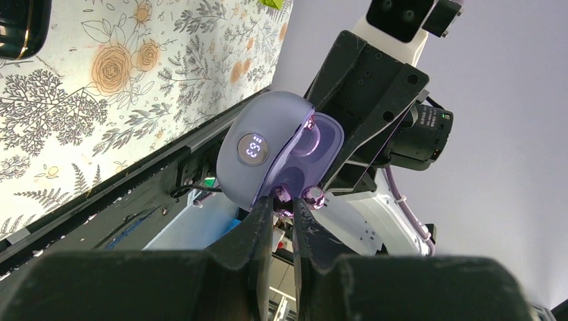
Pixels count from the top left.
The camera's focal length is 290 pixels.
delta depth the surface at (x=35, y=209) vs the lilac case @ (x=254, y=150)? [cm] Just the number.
7.9
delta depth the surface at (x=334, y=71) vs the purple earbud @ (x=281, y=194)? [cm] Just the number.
5.7
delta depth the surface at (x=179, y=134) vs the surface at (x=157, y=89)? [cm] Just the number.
8.2
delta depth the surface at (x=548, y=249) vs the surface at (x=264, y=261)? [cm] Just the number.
66.1
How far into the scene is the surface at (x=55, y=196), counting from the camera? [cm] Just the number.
22.8
